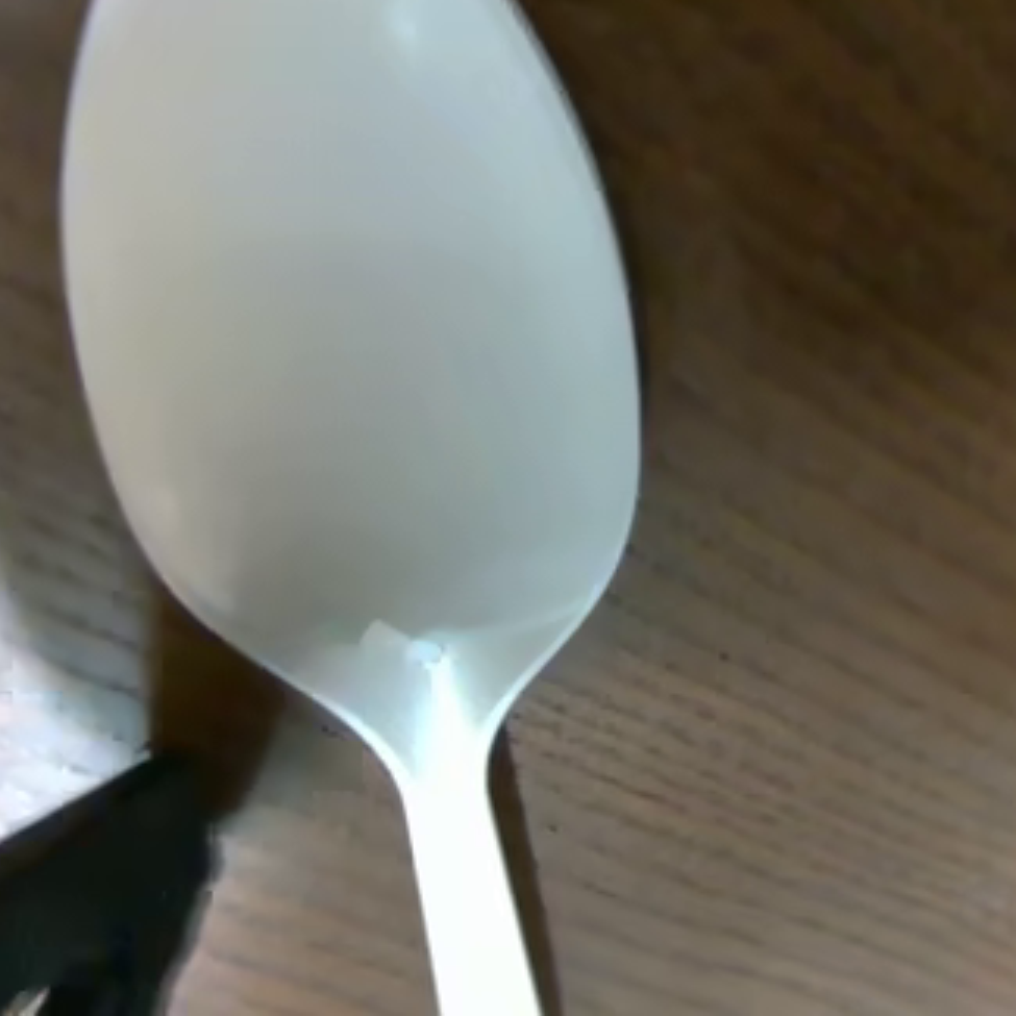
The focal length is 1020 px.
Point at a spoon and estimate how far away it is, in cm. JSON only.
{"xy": [345, 282], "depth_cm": 6.7}
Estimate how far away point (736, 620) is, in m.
0.090
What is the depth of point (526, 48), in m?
0.061
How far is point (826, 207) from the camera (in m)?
0.069
